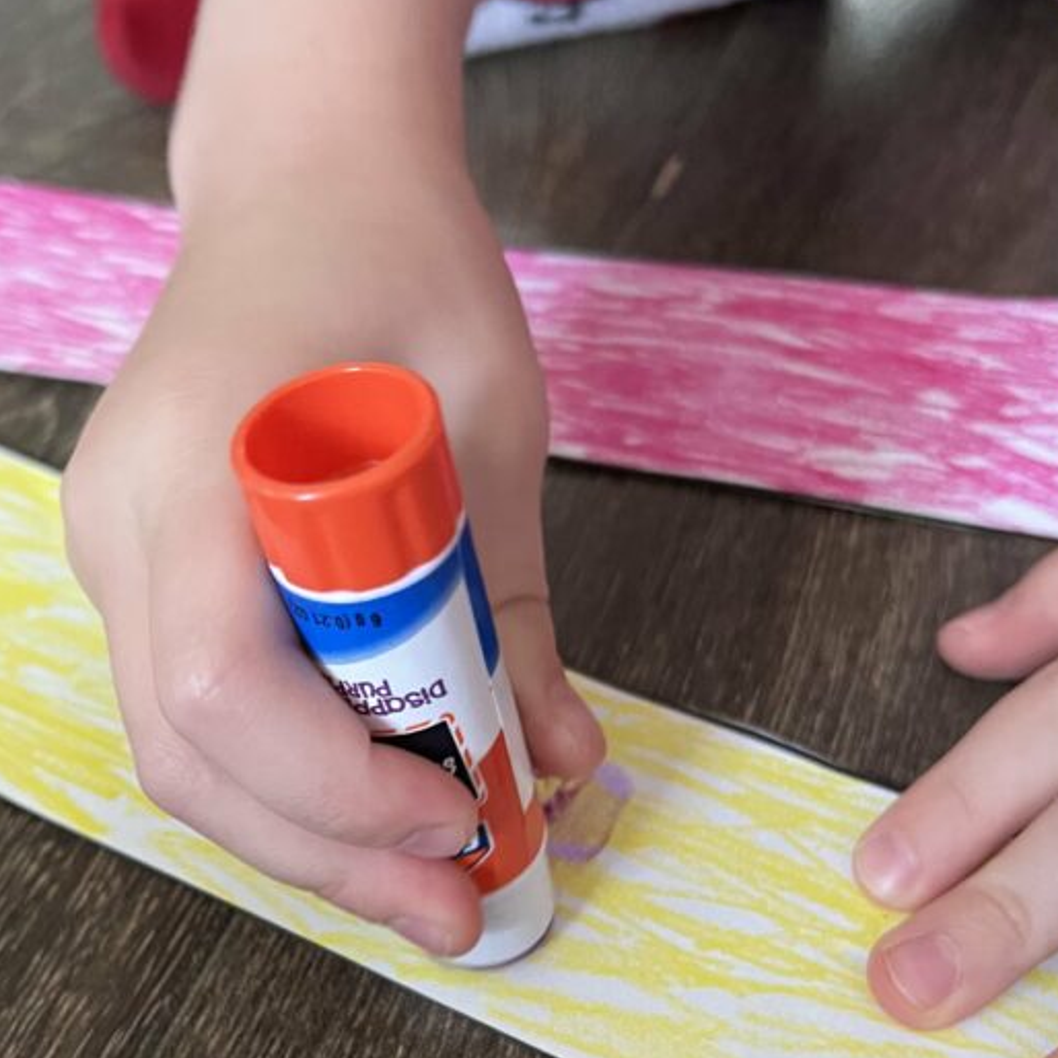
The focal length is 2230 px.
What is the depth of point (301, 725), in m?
0.254
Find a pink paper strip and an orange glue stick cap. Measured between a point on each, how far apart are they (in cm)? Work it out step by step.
Pink paper strip: at (591, 334), depth ≈ 38.5 cm
Orange glue stick cap: at (350, 476), depth ≈ 23.2 cm
Offset in the image plane ≈ 5.7 cm
Depth offset = 38.5 − 23.2 = 15.3 cm
Total distance = √(offset in the image plane² + depth offset²) = √(5.7² + 15.3²) = 16.3 cm
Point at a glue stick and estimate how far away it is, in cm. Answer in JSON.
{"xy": [398, 610], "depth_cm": 24.1}
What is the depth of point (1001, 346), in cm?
37.0
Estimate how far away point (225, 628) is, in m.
0.254
